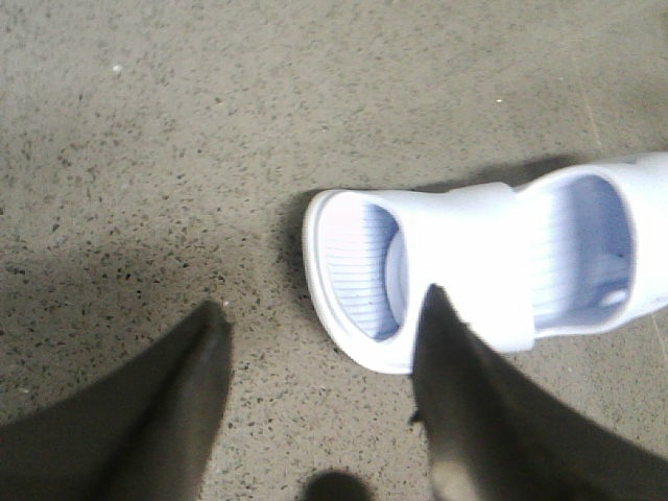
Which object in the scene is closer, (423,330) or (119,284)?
(423,330)

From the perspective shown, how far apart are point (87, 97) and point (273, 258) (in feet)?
0.38

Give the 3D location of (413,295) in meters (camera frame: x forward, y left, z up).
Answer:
(0.249, -0.038, -0.033)

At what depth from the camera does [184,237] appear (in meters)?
0.25

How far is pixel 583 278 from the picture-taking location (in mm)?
307

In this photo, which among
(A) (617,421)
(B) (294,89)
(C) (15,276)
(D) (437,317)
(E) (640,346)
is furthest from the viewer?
(E) (640,346)

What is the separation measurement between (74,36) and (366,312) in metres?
0.19

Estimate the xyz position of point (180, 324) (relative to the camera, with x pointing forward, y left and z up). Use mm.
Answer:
(105, 32, -20)

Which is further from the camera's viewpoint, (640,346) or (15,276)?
(640,346)

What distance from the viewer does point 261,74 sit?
28.7cm

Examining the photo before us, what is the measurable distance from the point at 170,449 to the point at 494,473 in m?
0.05

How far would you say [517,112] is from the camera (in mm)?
400

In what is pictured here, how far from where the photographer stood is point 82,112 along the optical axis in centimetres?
23.5

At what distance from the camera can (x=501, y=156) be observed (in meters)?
0.38

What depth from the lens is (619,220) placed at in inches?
11.57

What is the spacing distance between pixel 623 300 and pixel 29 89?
318 mm

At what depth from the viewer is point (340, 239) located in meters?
0.25

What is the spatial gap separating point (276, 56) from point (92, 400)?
0.25 m

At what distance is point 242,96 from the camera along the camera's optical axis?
0.28 metres

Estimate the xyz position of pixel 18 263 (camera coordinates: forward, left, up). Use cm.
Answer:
(21.0, 12.9, -1.5)

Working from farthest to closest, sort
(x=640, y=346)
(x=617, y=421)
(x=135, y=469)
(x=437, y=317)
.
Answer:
(x=640, y=346)
(x=617, y=421)
(x=437, y=317)
(x=135, y=469)

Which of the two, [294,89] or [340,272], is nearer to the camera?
[340,272]

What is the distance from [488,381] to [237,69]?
0.24m
